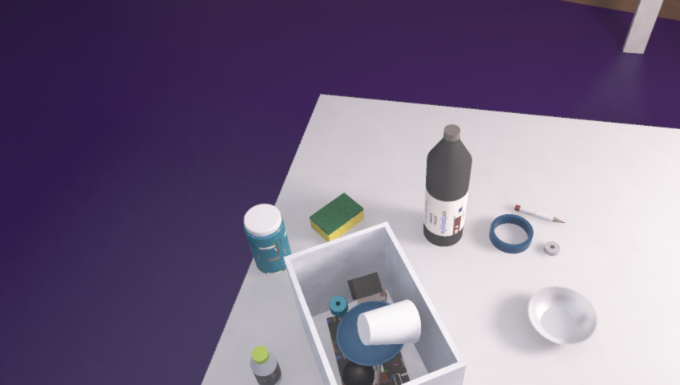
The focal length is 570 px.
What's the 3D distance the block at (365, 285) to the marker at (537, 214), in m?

0.49

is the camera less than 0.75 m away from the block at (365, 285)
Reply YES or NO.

NO.

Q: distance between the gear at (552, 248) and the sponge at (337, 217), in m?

0.47

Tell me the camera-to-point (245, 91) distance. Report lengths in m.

2.66

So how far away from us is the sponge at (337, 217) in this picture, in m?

1.30

